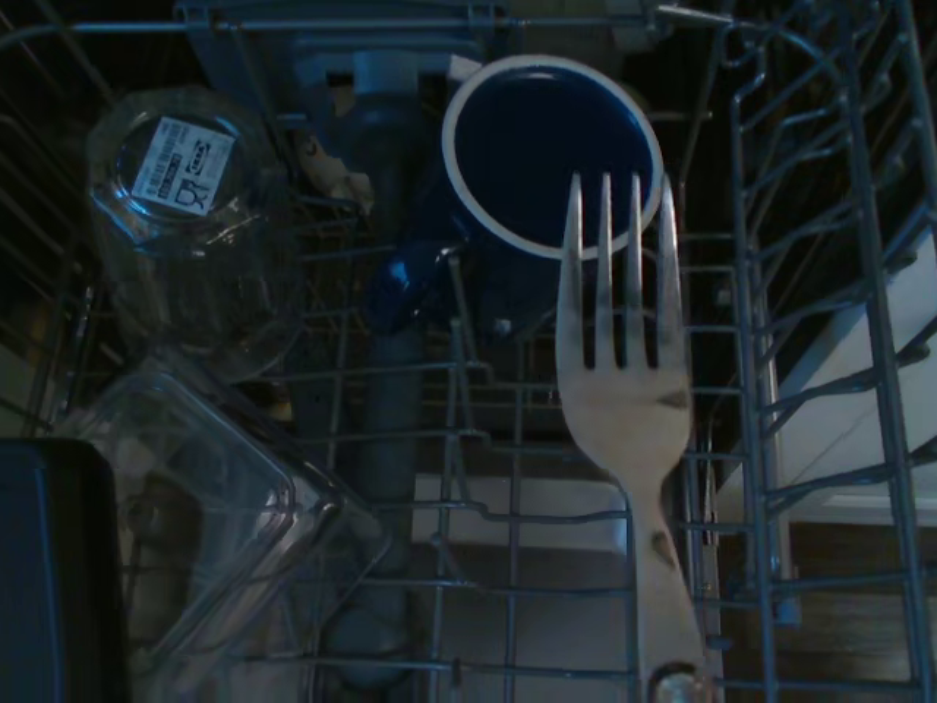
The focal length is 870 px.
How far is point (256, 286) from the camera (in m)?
0.348
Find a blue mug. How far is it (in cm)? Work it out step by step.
Pixel: (532, 120)
Opposite edges: (476, 330), (591, 69)
Size in pixels = sqrt((591 - 476)^2 + (330 - 69)^2) = 285 px
True size: about 11.2 cm
Distance = focal length * true size / size in pixels = 870 * 11.2 / 285 = 34.2 cm
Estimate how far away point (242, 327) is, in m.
0.371
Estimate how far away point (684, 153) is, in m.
0.425
